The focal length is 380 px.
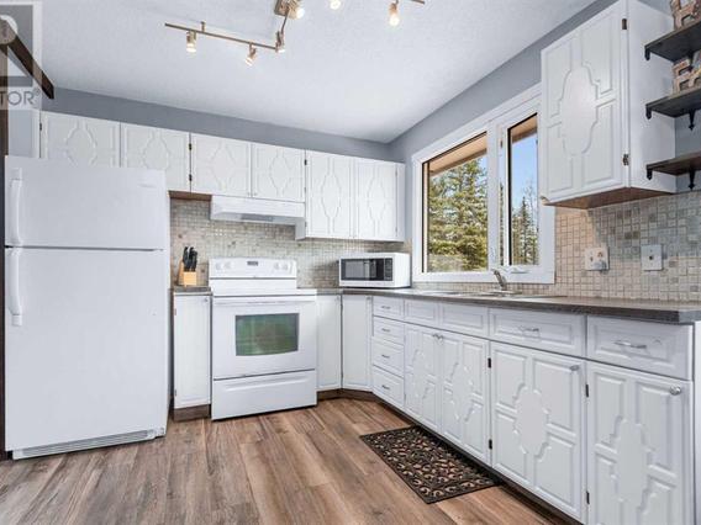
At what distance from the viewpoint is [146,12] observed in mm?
2149

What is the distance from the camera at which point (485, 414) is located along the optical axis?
199cm

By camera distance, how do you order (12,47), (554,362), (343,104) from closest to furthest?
(554,362), (12,47), (343,104)

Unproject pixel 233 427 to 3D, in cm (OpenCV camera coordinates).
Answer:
(-84, 118, 273)

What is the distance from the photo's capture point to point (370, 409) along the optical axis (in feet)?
10.1

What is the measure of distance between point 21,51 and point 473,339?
339 centimetres

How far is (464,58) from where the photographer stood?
103 inches

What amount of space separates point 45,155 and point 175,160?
875 mm

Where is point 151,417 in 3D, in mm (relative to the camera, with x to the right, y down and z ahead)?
(-1296, 1007, 2459)

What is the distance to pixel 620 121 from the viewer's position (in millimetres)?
1672

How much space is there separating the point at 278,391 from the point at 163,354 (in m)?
0.93

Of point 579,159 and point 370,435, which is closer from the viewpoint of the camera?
point 579,159

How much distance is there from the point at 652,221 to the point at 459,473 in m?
1.58

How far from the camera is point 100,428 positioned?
2334 mm

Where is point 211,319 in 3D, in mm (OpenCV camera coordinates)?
(-1064, 439, 2902)

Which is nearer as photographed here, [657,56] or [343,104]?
[657,56]

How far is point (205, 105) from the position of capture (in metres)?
3.30

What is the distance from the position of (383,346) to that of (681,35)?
2440 mm

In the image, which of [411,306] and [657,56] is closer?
[657,56]

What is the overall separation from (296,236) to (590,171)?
254cm

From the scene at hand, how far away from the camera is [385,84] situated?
296 cm

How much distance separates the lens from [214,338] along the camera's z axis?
9.41 feet

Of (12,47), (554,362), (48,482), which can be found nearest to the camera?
(554,362)
